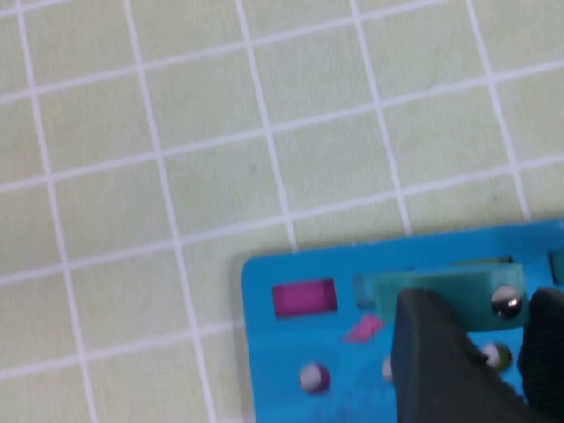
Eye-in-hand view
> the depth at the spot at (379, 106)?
9.4 in
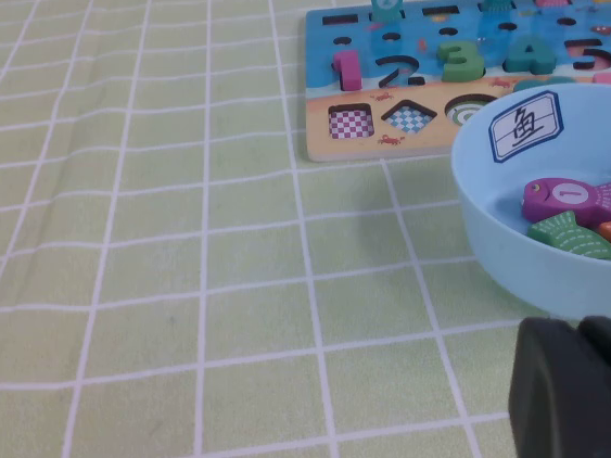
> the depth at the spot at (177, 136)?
15.6 in
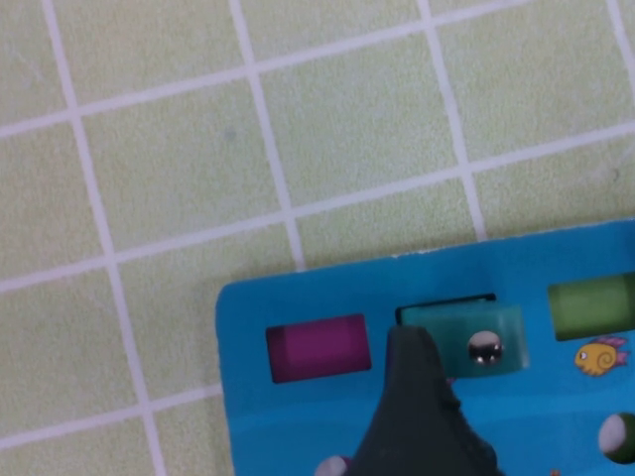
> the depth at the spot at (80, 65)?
6.9 in
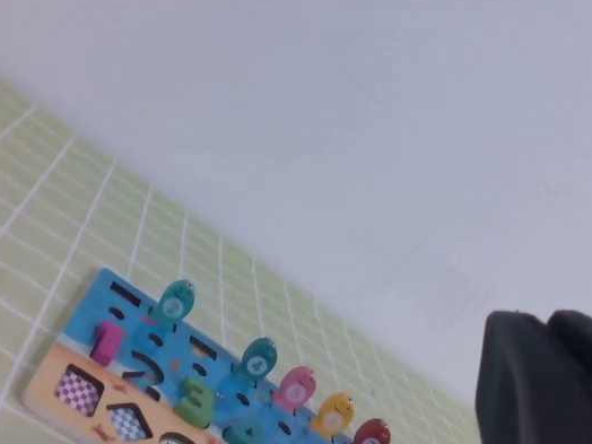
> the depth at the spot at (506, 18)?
29.3 in
